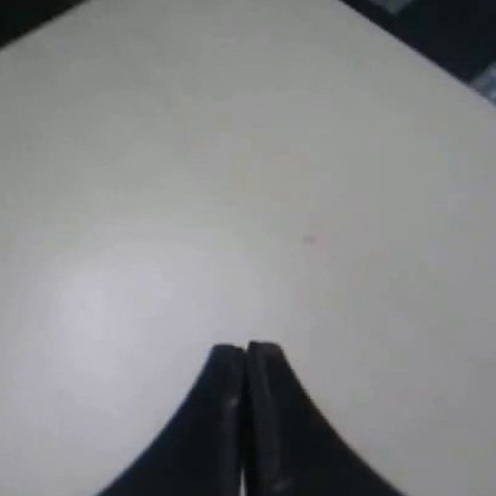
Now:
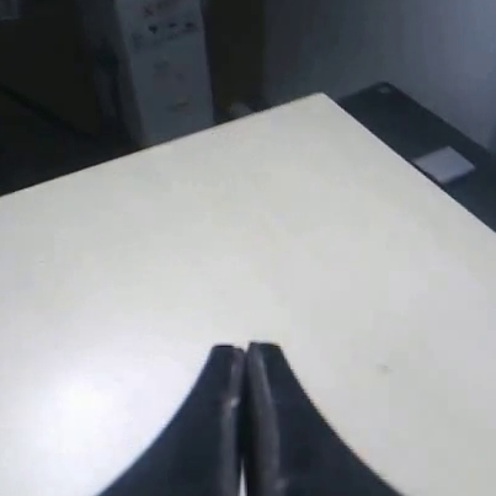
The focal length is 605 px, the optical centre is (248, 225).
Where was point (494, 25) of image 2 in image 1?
out of view
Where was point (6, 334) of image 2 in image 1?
out of view
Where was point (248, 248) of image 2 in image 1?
[150, 122]
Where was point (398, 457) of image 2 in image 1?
[311, 324]
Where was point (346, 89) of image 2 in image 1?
out of view
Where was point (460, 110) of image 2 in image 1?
out of view
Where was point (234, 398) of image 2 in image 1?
on the gripper
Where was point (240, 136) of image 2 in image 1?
out of view
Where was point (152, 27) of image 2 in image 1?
out of view
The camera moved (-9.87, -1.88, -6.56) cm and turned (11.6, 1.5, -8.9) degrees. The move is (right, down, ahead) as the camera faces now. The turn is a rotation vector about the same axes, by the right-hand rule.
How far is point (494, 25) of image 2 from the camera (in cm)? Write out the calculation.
In image 1: out of view, so can't triangulate
Depth ≈ 97.6 cm
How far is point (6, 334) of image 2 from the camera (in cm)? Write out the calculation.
In image 1: out of view, so can't triangulate
Depth ≈ 56.9 cm
